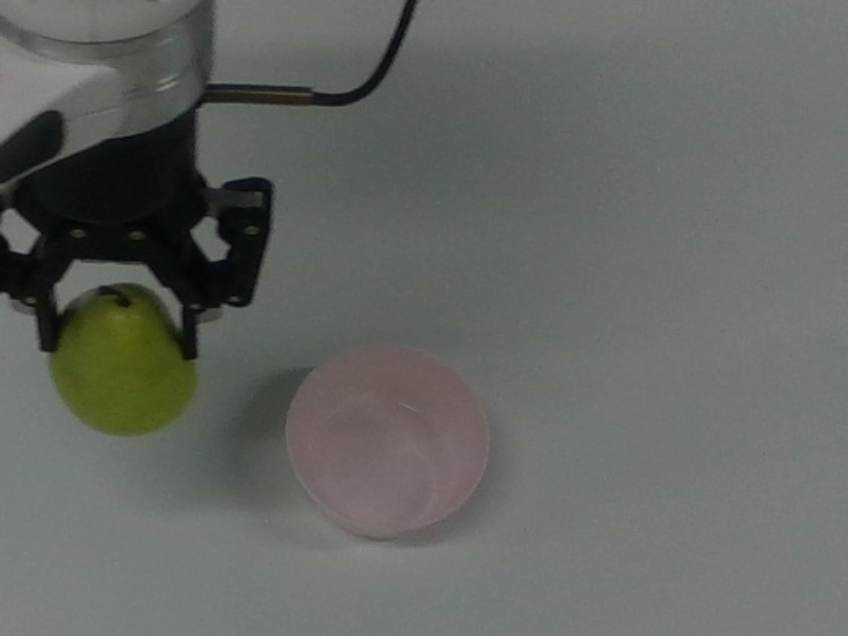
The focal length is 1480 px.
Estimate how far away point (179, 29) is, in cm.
53.2
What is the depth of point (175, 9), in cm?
52.5
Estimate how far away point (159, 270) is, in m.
0.655
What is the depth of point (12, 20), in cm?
52.1
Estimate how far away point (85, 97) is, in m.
0.531
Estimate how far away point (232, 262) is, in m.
0.657
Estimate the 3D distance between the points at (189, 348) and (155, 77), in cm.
19.2
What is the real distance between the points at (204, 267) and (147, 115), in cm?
14.1
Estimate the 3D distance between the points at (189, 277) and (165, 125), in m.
0.105
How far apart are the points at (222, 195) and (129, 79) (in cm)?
11.4
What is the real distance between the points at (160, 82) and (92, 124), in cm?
2.9
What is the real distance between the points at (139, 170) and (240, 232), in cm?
7.2
